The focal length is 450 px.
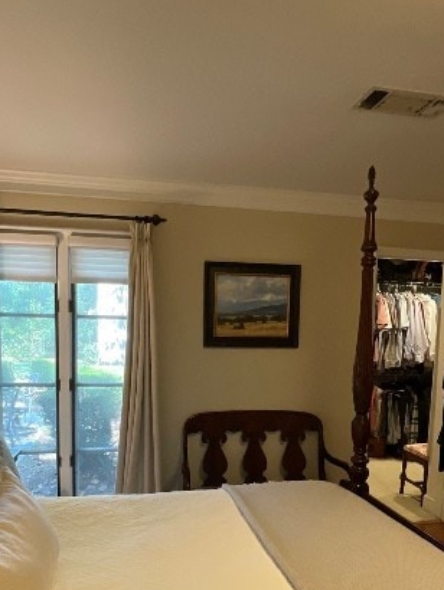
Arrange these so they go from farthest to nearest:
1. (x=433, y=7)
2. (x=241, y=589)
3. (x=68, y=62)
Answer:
(x=68, y=62) → (x=433, y=7) → (x=241, y=589)

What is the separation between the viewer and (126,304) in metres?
3.02

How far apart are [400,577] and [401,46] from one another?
167cm

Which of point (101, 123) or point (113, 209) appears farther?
point (113, 209)

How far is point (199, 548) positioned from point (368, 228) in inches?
61.2

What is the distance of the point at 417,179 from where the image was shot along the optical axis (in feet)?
9.56

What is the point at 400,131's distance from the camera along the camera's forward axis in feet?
7.48

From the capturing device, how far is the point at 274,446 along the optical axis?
10.1ft

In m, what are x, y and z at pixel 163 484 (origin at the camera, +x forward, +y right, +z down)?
(2.93, -0.41, 1.33)

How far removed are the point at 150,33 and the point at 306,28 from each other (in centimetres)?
49

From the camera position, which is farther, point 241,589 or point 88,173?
point 88,173

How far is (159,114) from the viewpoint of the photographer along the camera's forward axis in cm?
214

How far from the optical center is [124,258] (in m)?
3.05

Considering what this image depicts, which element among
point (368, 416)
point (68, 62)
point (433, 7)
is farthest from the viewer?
point (368, 416)

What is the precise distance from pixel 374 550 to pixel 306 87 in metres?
1.69

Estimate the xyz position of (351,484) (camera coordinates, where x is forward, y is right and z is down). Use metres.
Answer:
(2.07, 0.62, 0.93)

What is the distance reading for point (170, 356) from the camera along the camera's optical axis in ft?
9.97

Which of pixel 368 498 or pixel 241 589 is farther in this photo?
pixel 368 498

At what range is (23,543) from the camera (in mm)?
965

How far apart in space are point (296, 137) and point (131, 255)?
122cm

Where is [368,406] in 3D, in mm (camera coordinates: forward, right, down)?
(2111, 698, 552)

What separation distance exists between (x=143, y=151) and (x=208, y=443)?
6.06ft

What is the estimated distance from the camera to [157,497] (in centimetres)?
176
